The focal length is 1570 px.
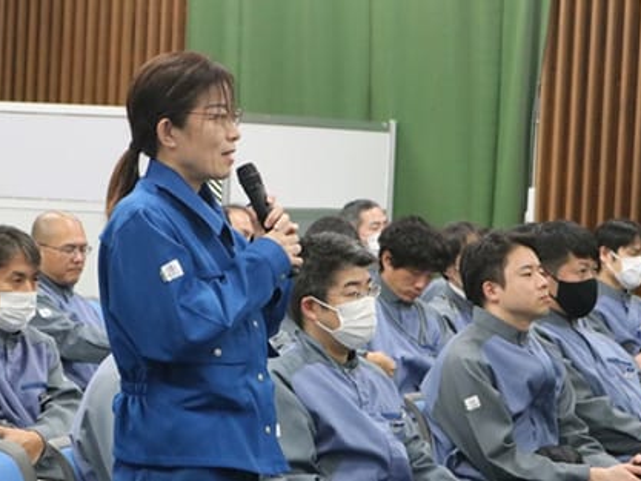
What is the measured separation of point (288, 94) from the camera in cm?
1011

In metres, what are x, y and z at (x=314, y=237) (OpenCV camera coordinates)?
(-0.02, -0.01, 4.02)

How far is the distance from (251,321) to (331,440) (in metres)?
1.18

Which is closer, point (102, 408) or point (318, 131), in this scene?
point (102, 408)

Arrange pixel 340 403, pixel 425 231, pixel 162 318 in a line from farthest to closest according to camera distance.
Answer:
1. pixel 425 231
2. pixel 340 403
3. pixel 162 318

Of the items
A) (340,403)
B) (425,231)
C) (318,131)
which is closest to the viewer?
(340,403)

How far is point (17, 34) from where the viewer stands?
1122 centimetres

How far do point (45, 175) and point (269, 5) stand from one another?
2408mm

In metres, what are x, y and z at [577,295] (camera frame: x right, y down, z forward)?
(0.79, 0.17, 4.85)

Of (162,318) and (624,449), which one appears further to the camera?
(624,449)

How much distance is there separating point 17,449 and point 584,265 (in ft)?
6.93

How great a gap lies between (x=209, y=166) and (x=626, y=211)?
6400mm

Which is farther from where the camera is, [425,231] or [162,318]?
[425,231]

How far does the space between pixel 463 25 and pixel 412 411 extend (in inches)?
203

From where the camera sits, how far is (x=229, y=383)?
2.63 meters

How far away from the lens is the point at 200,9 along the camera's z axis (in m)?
10.3

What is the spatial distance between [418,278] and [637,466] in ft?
5.77

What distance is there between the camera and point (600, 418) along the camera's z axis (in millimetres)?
4746

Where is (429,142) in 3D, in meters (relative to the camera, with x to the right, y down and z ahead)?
(0.66, -0.60, 9.56)

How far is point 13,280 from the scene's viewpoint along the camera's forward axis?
4788mm

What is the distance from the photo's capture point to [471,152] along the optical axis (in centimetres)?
943

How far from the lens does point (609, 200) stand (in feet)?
29.1

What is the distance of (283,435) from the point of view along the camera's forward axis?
12.1 feet
